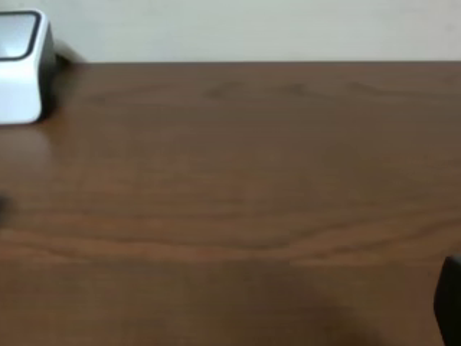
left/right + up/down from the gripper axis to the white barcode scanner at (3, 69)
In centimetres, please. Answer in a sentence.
It's 18.8 centimetres left and 6.1 centimetres down in the gripper's frame.
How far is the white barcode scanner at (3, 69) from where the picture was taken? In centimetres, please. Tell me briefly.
About 45.6 centimetres from the camera.
